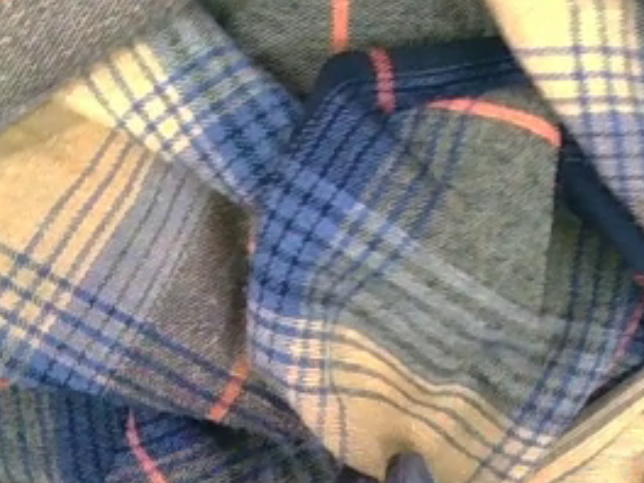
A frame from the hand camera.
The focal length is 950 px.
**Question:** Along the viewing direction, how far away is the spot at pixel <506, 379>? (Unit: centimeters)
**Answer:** around 12.7 cm

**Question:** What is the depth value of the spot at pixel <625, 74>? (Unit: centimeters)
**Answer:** around 11.6 cm

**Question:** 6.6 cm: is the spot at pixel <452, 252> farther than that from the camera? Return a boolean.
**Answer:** true

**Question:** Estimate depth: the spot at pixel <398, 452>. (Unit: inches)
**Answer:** around 5.2 in

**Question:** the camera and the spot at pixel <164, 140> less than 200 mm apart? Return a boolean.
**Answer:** true

